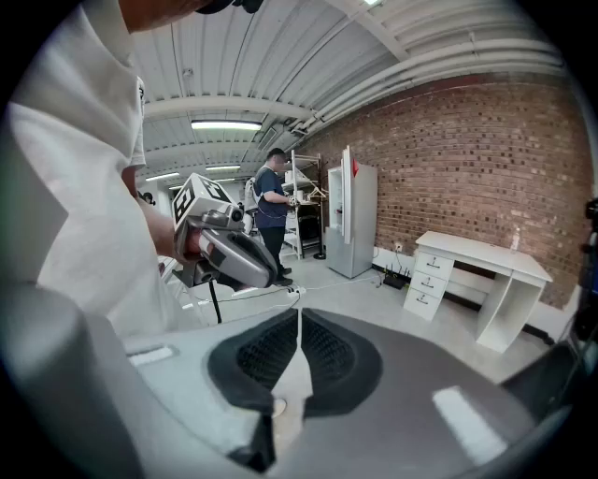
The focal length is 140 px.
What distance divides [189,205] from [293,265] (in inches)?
95.96

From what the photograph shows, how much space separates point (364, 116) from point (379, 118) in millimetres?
290

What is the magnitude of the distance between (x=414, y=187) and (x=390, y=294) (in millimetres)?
1374

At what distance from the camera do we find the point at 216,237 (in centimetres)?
15.3

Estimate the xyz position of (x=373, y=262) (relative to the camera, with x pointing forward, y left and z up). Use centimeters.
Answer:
(213.0, -121.9, -41.1)

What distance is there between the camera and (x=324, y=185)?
285.2 centimetres

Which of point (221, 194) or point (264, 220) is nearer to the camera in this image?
point (221, 194)

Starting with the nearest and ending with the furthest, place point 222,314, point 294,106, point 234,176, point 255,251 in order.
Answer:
point 255,251, point 222,314, point 294,106, point 234,176

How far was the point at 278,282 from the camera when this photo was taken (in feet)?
6.292

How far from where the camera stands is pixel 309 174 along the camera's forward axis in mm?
3172

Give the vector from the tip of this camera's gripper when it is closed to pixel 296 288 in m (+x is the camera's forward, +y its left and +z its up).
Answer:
(1.682, 0.017, -0.621)

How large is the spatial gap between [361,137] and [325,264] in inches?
88.06

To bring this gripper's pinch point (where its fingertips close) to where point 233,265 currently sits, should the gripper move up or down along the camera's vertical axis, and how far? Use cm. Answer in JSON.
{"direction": "up", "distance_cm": 2.3}

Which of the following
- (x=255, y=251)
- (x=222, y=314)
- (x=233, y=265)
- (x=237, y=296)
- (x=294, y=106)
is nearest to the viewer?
(x=233, y=265)

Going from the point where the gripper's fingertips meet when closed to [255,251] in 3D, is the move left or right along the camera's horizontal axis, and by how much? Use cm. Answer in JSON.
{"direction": "left", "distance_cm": 5.3}

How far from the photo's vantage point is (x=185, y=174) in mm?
4528

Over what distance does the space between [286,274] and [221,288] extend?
3.285 ft

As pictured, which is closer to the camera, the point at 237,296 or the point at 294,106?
the point at 237,296

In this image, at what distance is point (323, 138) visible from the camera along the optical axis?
2630 millimetres

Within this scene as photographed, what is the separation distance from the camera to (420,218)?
143.5cm

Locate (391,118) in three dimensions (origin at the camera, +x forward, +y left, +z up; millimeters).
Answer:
(1400, -1283, 1649)

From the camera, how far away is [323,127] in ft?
8.319

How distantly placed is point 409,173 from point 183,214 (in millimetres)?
2179

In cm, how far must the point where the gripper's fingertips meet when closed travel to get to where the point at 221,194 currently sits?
20.1

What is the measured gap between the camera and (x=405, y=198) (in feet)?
5.129

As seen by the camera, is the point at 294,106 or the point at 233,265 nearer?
the point at 233,265

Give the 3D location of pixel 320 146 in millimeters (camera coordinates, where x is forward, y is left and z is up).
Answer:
(2779, -473, 1995)
